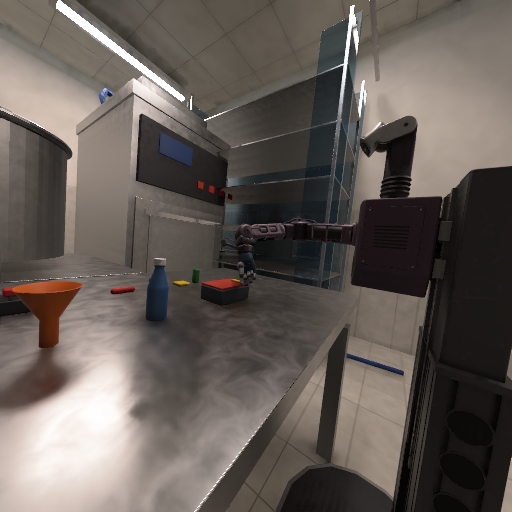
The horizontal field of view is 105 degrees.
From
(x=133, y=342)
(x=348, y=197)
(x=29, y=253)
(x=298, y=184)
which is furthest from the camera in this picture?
(x=348, y=197)

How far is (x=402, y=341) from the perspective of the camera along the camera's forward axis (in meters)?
2.338

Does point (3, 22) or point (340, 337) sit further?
point (3, 22)

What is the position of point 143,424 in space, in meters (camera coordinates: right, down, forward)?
(-0.134, 0.200, 0.232)

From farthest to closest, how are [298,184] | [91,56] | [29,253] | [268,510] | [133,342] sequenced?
[91,56], [298,184], [29,253], [268,510], [133,342]

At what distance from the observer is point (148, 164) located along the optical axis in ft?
6.149

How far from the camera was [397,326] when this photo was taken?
2.366 m

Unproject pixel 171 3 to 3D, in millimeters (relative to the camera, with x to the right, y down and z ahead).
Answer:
(-1020, -3047, 2359)

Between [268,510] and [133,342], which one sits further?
[268,510]

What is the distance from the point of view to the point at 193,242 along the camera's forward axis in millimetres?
2413

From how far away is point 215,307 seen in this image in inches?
25.75

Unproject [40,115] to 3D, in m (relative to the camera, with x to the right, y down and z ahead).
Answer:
(-3.529, -2.301, 3.201)

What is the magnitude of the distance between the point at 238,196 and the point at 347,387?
8.430 ft

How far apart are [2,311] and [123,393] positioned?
44.6 cm

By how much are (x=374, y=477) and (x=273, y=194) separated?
2.542m

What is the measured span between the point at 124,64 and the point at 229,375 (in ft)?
16.482

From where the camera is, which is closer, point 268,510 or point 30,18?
point 268,510

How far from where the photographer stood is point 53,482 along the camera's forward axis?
0.566ft

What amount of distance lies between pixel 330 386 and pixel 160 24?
4.416 m

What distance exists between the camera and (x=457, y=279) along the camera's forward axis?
1.208 feet

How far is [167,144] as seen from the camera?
1981 mm

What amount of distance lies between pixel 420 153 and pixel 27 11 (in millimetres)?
5380

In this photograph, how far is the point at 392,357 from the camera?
2197mm
